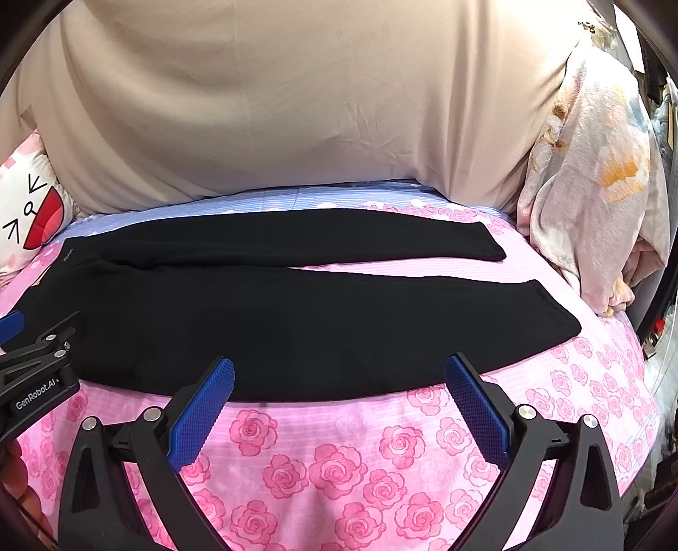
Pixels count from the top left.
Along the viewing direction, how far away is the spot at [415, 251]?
366 mm
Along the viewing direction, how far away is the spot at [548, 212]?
395 mm
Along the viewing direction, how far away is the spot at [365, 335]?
251 mm
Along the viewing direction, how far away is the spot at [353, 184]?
540 mm
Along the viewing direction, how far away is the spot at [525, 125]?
383 mm
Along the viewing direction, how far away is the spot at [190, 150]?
368 mm
